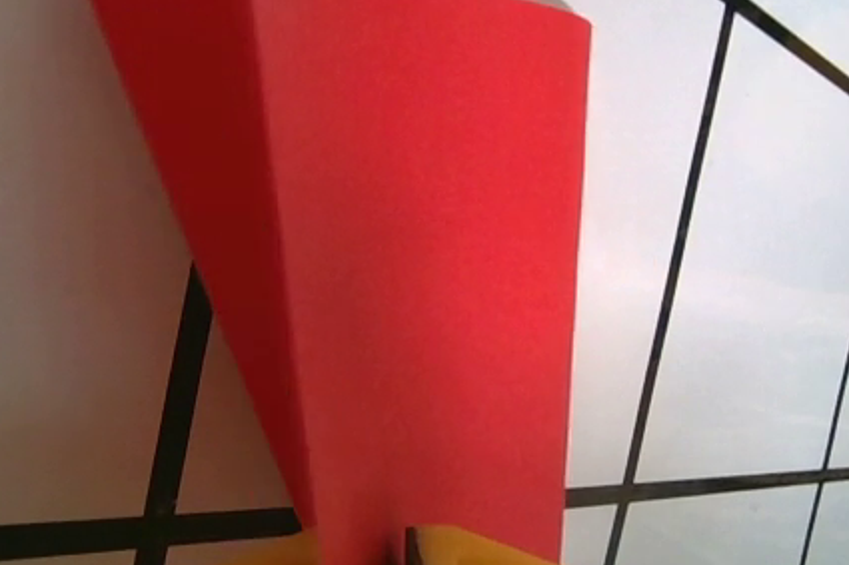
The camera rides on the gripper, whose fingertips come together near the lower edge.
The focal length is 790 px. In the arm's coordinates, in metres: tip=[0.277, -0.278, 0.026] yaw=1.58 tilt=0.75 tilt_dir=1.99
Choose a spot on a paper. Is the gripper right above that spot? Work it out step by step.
Paper: at (366, 126)
Where the gripper would land: (305, 506)
Offset right in the picture ≈ 0.004 m
Offset up in the picture ≈ 0.051 m
Picture right, in the arm's axes = (cos(yaw), sin(yaw)) = (cos(1.58), sin(1.58)) = (-0.009, 1.000)
Picture up, in the arm's axes = (-sin(yaw), cos(yaw)) = (-1.000, -0.009)
Move = offset right * picture right + offset up * picture up = 0.004 * (-0.009, 1.000) + 0.051 * (-1.000, -0.009) = (-0.051, 0.004) m
Target = tip + move = (0.277, -0.278) + (-0.051, 0.004) = (0.226, -0.274) m
Length of the move = sqrt((-0.051)^2 + 0.004^2) = 0.051 m
Lined up (within 0.02 m)? 0.051 >= 0.02, so no
